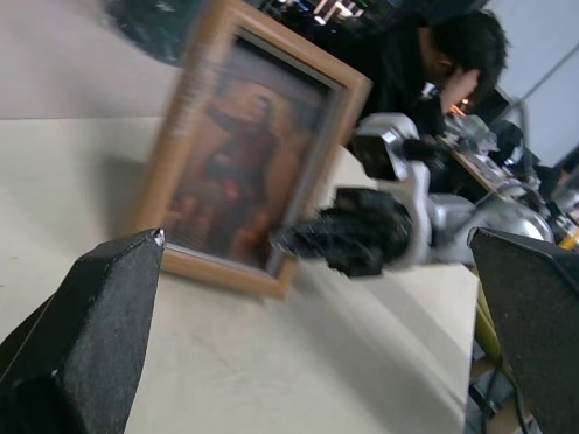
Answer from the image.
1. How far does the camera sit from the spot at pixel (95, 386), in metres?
Approximately 0.068 metres.
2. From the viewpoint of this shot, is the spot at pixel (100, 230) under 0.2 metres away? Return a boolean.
False
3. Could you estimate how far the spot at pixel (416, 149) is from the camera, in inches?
Approximately 13.8 inches.
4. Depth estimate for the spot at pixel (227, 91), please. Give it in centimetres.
Approximately 29.2 centimetres.
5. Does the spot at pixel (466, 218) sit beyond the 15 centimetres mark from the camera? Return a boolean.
True
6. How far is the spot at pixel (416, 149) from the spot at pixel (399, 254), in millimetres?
Approximately 81 millimetres.
